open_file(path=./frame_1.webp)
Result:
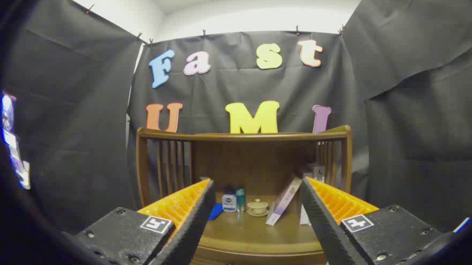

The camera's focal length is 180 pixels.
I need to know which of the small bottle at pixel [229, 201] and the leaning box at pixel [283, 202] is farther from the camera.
the small bottle
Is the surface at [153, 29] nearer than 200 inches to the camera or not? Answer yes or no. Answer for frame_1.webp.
yes
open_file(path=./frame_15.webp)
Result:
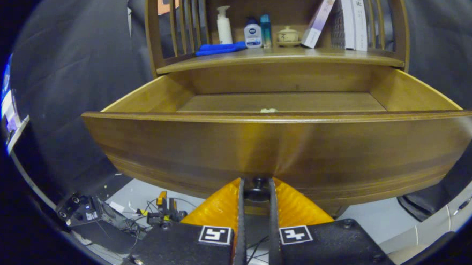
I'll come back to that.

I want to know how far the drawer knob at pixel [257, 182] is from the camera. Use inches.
5.4 inches
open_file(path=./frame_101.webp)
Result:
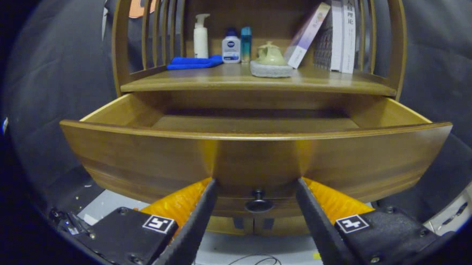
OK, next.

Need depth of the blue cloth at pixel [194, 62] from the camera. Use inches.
17.4 inches
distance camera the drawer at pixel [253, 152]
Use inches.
5.0 inches
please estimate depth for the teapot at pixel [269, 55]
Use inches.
10.9 inches
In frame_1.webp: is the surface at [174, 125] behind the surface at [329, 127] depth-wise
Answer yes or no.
yes
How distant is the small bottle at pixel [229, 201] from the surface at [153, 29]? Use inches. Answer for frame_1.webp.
109.3 inches
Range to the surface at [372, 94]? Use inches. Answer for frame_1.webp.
31.2 inches
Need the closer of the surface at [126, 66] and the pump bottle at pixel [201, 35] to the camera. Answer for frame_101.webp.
the surface at [126, 66]
